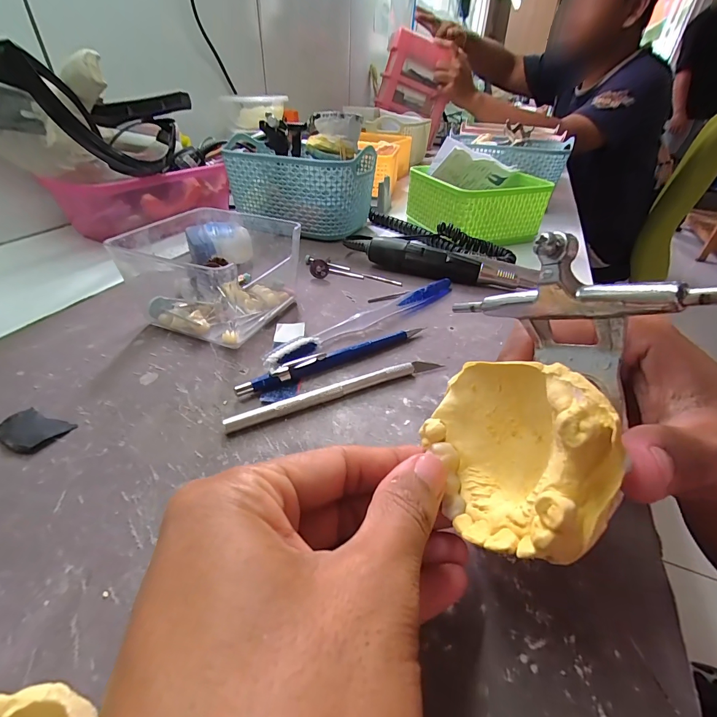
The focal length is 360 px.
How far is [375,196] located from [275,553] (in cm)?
56.6

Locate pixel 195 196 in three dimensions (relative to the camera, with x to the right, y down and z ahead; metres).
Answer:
(-0.196, -0.194, 0.436)

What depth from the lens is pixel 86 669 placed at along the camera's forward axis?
0.11 meters

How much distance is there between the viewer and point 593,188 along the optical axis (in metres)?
1.13

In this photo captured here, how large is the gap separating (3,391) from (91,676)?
17.4 cm

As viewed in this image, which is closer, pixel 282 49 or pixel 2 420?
pixel 2 420

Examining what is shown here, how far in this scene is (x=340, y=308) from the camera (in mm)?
297

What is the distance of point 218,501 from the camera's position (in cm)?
8.9

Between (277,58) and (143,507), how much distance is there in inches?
48.70

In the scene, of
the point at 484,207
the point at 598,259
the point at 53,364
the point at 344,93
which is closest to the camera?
the point at 53,364

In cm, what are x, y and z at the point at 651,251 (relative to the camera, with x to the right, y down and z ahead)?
(107.7, -39.1, 133.4)

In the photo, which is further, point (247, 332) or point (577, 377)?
point (247, 332)

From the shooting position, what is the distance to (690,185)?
1.18 meters

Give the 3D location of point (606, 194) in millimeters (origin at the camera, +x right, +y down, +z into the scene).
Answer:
(785, -518, 1151)

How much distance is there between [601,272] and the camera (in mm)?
1331

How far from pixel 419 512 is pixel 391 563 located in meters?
0.03

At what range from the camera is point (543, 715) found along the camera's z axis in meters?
0.11

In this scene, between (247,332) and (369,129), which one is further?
(369,129)

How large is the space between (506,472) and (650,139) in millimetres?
1432

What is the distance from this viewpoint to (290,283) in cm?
29.6

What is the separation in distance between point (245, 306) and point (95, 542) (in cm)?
17.4

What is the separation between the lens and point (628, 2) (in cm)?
88.6

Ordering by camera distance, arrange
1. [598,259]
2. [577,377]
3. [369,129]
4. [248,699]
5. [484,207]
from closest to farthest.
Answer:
[248,699] → [577,377] → [484,207] → [369,129] → [598,259]
